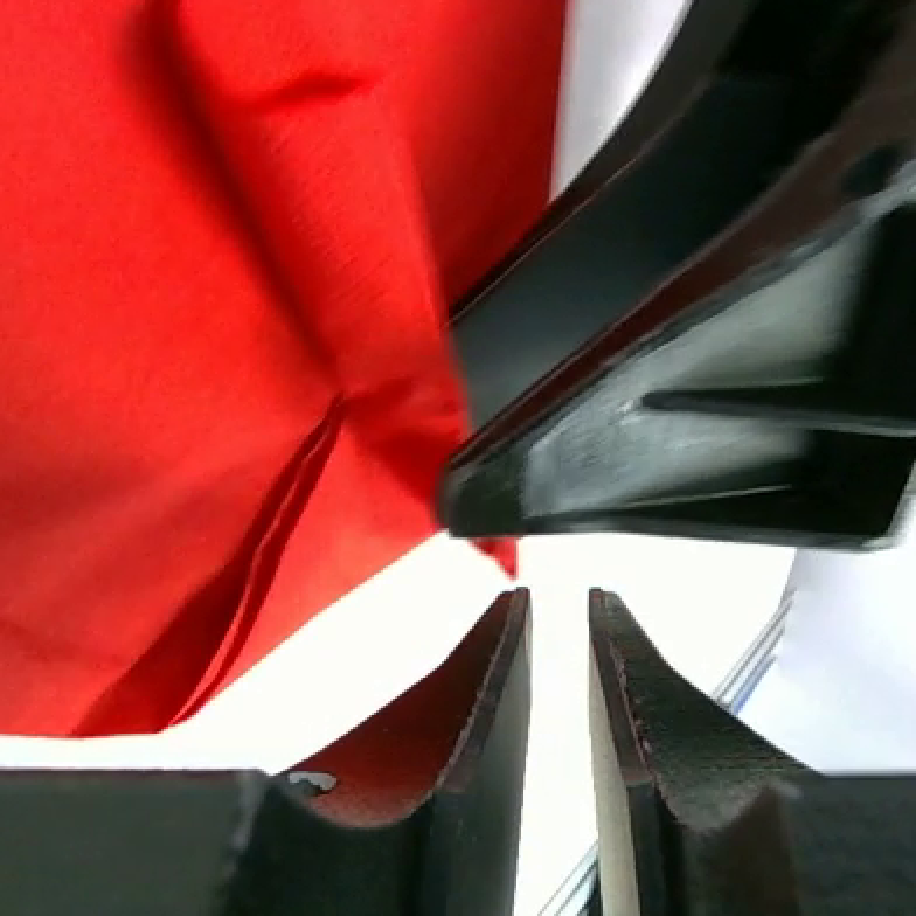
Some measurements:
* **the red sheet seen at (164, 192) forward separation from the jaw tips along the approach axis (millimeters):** 27
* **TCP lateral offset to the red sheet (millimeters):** left: 48
